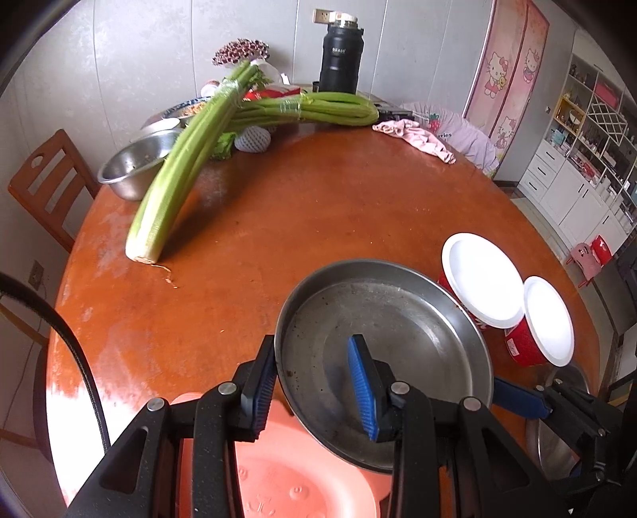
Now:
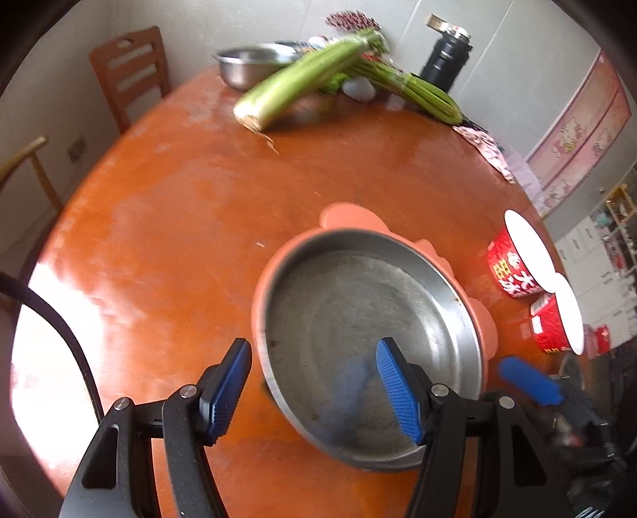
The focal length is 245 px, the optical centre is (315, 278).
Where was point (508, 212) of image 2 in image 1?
[448, 244]
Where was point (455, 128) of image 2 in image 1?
[374, 127]
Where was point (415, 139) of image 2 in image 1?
[327, 174]
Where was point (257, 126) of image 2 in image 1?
[150, 260]
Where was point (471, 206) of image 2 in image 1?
[408, 235]
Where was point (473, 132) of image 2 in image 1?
[393, 124]
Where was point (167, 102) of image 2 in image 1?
[79, 243]
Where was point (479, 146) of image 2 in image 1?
[405, 136]
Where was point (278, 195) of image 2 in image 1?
[190, 347]
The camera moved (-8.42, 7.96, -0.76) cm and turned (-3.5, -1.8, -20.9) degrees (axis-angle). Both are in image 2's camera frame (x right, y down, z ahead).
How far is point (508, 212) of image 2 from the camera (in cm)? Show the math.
Match in image 1: (448, 244)
Lens distortion: too large to triangulate
Depth by eye ≈ 20.9 cm
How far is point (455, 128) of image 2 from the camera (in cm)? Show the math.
Match in image 1: (374, 127)
Lens distortion: too large to triangulate
Depth by eye ≈ 46.5 cm
